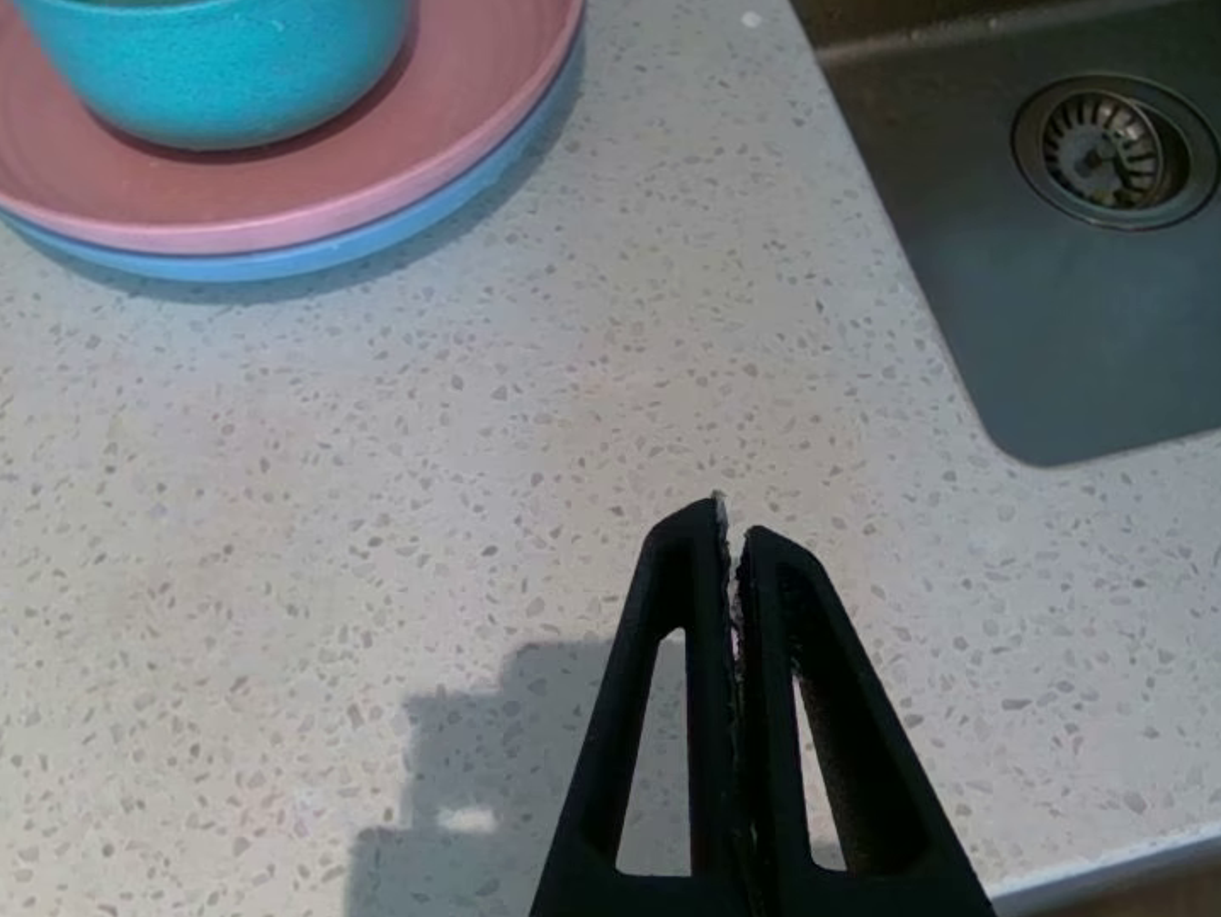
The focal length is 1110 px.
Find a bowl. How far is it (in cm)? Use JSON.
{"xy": [204, 45], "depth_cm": 27.7}
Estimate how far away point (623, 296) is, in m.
0.316
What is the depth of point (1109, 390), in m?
0.569
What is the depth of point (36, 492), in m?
0.291
